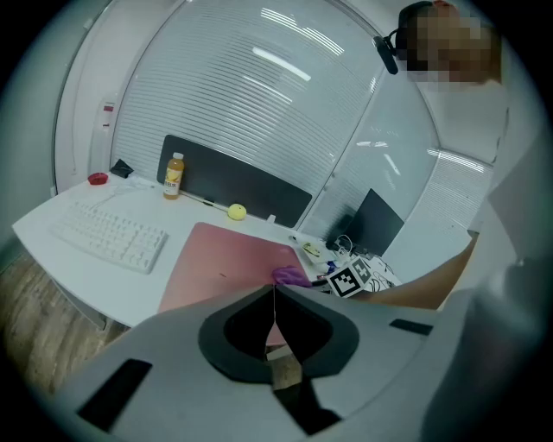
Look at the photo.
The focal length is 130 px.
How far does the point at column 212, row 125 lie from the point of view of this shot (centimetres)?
47.2
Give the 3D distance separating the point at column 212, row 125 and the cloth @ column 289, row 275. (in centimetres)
68.8
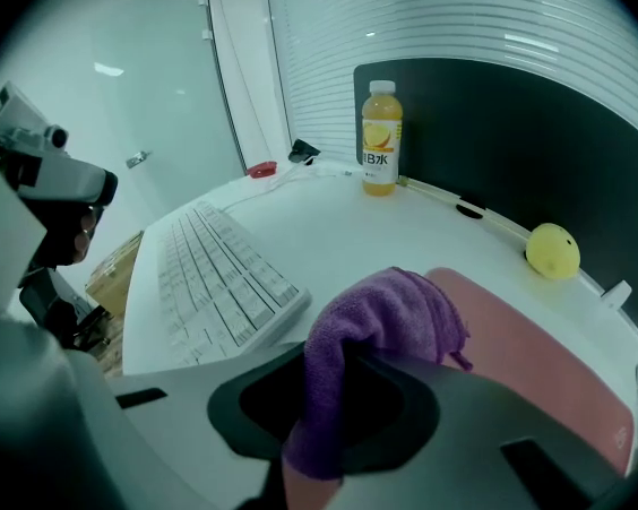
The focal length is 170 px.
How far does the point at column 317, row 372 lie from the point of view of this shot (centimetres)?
8.2
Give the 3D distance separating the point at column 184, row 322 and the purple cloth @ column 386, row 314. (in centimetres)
17.3
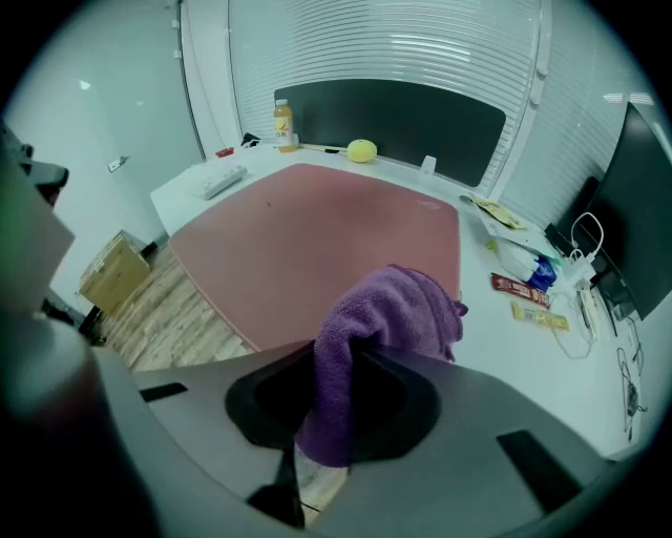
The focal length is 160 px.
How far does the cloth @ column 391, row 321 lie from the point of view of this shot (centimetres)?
9.4
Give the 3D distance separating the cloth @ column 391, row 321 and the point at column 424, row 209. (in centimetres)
25.8
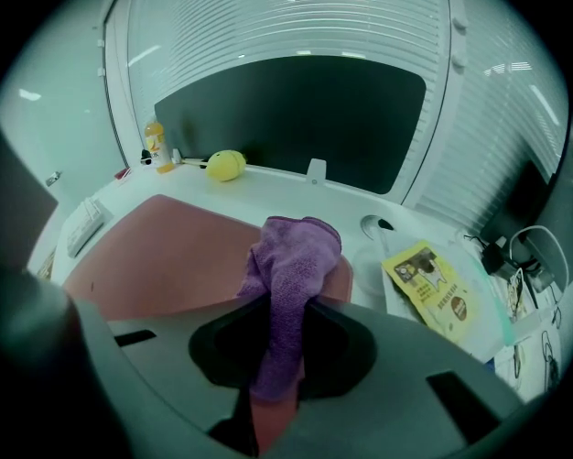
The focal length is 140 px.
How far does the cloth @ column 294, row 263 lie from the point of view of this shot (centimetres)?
10.1
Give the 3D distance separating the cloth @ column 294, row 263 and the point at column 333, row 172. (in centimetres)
23.8
